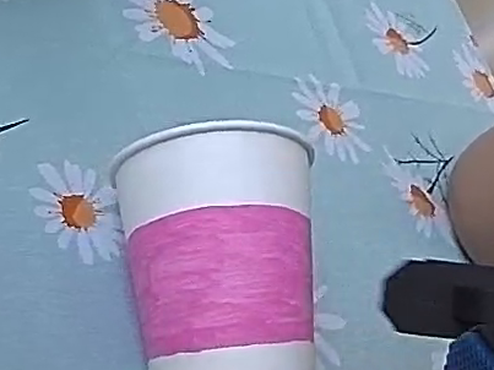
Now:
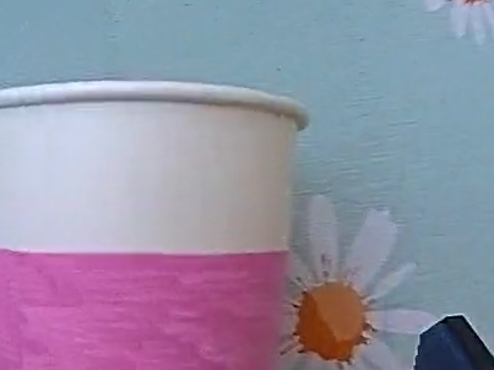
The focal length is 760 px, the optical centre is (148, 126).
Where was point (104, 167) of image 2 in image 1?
[230, 160]
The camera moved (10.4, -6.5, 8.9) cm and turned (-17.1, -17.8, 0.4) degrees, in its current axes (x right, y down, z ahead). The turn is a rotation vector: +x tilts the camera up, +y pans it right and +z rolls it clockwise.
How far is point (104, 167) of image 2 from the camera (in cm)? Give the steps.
In image 1: (230, 160)
Lens distortion: small
Corrected for the turn = (230, 160) rotated by (17.1, 17.8, -0.4) degrees = (494, -82)
Disparity in x = 494 - 104 = 390 px
Pixels from centre = 494 - 148 = 346 px
Depth = (focal length × move right - pixels from centre × move ahead) / disparity = (760 × 10.4 - 346 × 8.9) / 390 = (7904 - 3079.4) / 390 = 4824.6 / 390 = 12.4 cm
